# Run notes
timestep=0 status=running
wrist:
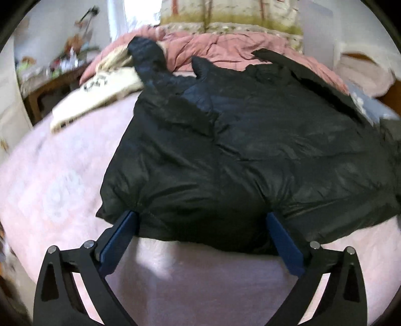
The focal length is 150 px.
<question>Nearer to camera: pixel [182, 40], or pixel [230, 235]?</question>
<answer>pixel [230, 235]</answer>
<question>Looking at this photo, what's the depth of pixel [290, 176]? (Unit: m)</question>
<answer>0.116 m</answer>
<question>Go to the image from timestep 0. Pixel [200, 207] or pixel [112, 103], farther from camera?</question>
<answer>pixel [112, 103]</answer>
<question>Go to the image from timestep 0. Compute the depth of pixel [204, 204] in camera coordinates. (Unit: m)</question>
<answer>0.102 m</answer>
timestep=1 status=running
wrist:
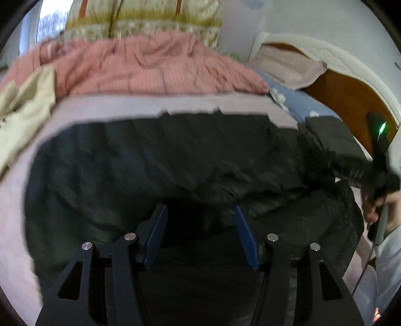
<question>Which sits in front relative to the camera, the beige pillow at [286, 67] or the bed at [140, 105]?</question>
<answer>the bed</answer>
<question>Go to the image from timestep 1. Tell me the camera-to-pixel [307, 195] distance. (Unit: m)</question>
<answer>0.217 m</answer>
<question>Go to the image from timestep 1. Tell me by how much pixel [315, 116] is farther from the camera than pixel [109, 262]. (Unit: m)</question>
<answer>0.389 m</answer>
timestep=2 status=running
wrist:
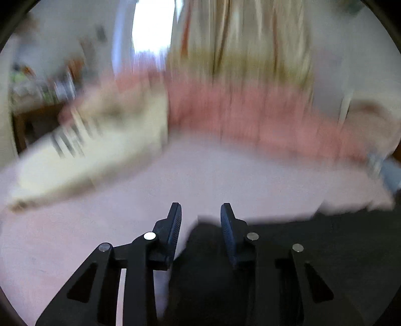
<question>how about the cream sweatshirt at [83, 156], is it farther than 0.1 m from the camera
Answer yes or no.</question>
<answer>yes</answer>
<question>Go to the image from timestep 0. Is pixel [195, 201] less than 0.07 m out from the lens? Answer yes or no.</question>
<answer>no</answer>
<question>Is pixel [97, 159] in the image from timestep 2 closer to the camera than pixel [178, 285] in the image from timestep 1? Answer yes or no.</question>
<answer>no</answer>
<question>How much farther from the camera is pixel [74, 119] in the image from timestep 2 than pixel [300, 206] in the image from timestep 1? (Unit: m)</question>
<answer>0.108 m</answer>
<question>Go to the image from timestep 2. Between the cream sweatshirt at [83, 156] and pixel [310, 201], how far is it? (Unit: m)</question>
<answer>0.454 m</answer>
